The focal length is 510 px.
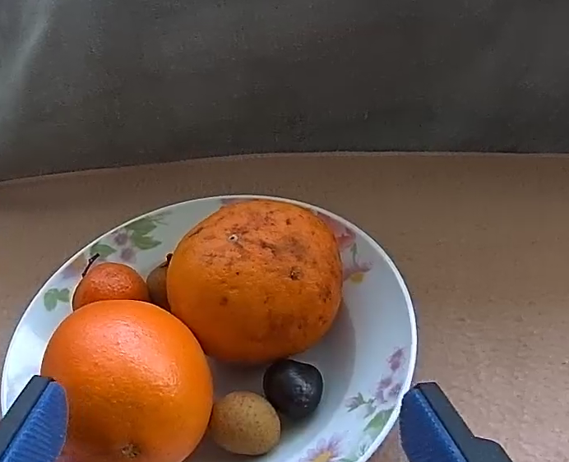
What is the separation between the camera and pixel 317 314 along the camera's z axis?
191 mm

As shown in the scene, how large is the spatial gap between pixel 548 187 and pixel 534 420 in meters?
0.15

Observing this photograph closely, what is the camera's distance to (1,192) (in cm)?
35.7

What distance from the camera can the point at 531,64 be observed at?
253 mm

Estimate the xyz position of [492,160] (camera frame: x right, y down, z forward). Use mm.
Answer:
(130, -44, 294)

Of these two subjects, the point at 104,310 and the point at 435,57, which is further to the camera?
the point at 435,57

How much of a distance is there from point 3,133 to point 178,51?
141mm

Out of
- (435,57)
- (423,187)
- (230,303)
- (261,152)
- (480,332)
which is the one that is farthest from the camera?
(261,152)

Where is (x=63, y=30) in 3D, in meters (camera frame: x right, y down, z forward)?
(-0.126, -0.119, 0.260)

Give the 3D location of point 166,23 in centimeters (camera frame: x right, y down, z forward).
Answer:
(-6.2, -11.5, 25.8)

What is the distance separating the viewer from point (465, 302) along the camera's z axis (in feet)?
0.75

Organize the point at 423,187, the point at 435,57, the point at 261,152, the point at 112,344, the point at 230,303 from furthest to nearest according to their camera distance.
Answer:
1. the point at 261,152
2. the point at 423,187
3. the point at 435,57
4. the point at 230,303
5. the point at 112,344

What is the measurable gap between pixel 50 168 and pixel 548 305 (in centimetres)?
32.5

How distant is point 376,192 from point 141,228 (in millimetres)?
133

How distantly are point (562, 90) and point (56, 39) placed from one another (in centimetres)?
29.8

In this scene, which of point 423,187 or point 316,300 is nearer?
point 316,300

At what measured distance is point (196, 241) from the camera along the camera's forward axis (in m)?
0.20

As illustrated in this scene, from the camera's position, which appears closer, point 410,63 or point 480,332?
point 480,332

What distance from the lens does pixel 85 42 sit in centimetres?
26.3

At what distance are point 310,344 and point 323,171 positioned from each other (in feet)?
0.45

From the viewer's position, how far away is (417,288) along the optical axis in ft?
0.78

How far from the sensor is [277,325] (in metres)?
0.18

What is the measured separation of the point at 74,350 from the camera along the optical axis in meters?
0.16
